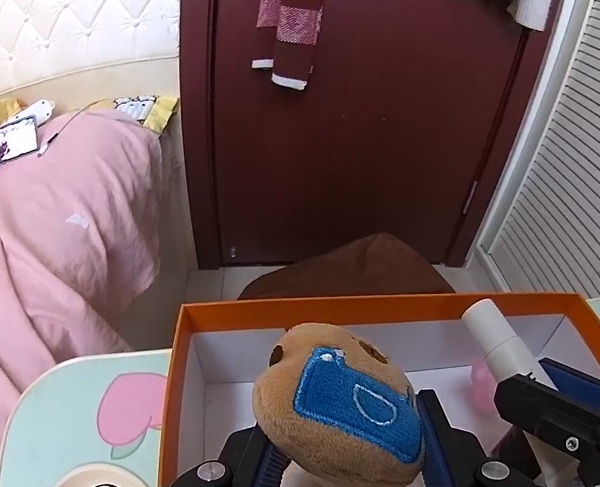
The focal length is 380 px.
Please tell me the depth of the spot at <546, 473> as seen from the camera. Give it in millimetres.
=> Roughly 100 mm.
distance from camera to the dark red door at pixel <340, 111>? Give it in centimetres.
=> Roughly 79.2 cm.
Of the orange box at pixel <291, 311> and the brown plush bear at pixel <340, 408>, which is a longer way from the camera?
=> The orange box.
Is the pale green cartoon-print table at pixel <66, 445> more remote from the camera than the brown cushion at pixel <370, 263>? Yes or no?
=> No.
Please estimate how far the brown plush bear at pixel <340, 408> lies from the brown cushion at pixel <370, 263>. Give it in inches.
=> Roughly 26.4 in.
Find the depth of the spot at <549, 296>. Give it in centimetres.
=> Roughly 18.7 cm.
